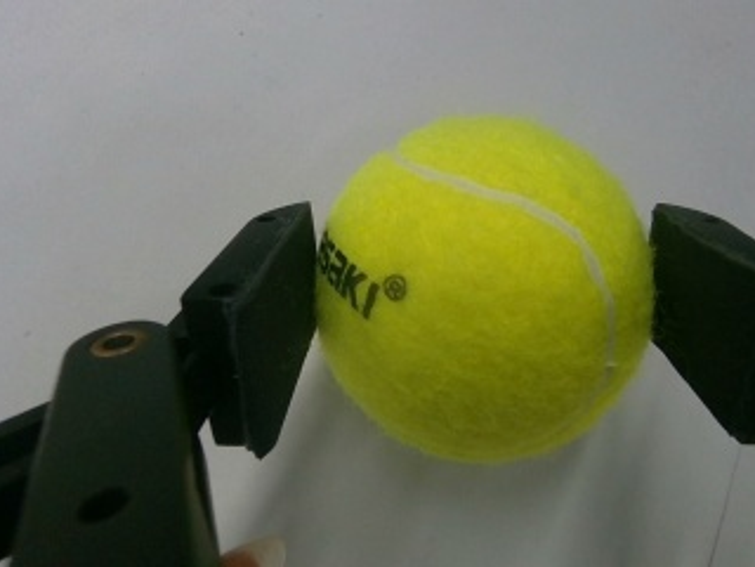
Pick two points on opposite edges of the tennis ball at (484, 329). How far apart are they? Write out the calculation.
True size ≈ 5.4 cm
Edges: (484, 116), (484, 461)
Apparent size = 461 − 116 = 345 px
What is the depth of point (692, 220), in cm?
9.5
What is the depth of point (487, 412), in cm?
7.3
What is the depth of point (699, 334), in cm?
8.8
